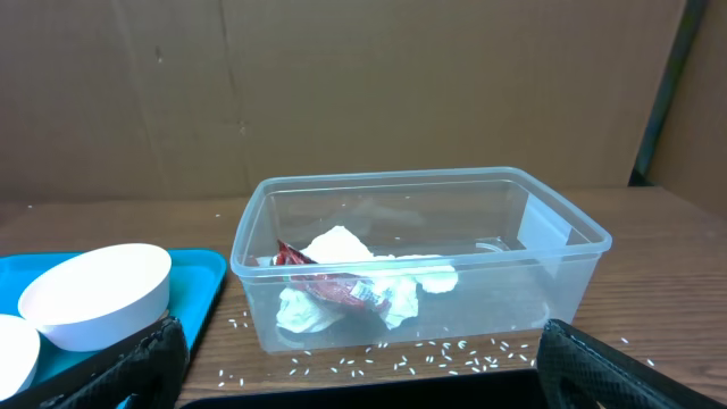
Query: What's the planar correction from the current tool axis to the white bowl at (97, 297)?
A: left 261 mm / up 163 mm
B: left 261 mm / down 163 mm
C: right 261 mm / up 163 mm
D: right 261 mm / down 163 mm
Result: B
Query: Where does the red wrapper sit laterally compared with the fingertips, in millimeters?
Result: Left 13 mm.
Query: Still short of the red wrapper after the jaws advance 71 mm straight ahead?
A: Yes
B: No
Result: A
